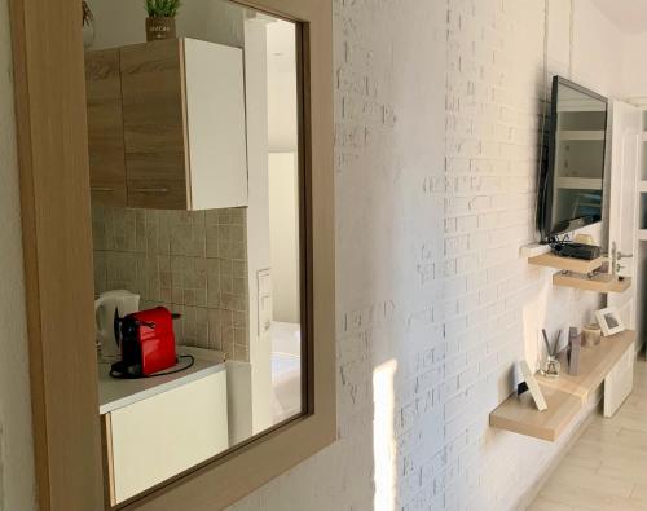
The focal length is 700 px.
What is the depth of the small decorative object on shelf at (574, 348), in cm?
317.0
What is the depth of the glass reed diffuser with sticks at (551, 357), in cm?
316.0
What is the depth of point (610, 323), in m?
3.95
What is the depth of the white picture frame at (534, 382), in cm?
272.3
